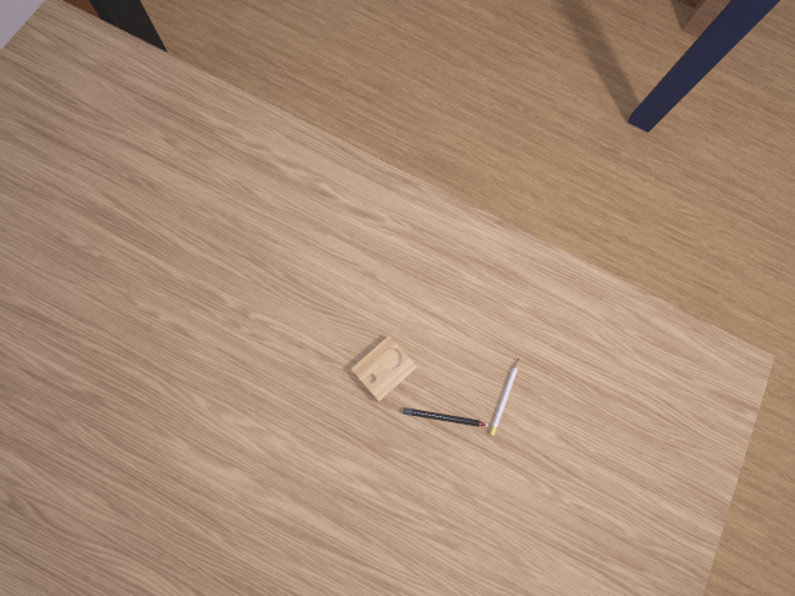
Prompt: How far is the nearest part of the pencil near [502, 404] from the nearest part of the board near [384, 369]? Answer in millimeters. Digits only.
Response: 142

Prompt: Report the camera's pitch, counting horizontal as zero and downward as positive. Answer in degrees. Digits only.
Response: 76

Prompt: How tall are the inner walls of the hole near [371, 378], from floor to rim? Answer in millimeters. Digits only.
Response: 9

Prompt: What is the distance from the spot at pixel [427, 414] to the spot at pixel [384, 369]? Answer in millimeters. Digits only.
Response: 96

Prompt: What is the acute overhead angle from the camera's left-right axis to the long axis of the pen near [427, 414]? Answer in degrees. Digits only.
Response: 9

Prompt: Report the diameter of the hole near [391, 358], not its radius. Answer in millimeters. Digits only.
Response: 33

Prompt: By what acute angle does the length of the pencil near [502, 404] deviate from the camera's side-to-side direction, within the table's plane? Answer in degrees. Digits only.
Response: 67

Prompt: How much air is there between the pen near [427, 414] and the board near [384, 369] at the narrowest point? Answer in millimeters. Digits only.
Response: 33

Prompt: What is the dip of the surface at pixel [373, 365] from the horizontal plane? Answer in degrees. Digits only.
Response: 1

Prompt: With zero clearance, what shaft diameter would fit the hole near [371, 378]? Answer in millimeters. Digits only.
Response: 14

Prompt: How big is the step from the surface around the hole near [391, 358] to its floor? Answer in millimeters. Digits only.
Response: 6

